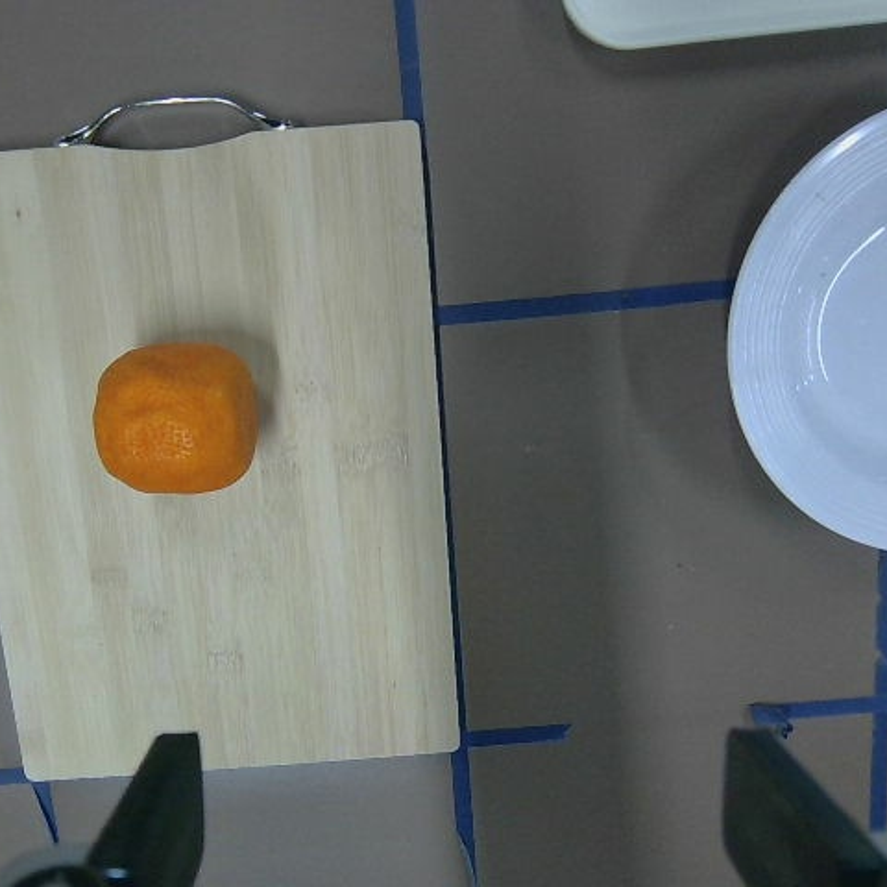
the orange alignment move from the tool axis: Left: 10.6 centimeters / up: 5.2 centimeters
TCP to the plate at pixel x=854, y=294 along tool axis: 28.2 centimeters
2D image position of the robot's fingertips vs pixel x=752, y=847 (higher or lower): Higher
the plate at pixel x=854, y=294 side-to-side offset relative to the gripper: Right: 22.2 centimeters
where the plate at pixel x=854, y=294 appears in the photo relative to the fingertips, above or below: Above
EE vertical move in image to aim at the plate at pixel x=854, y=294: Up
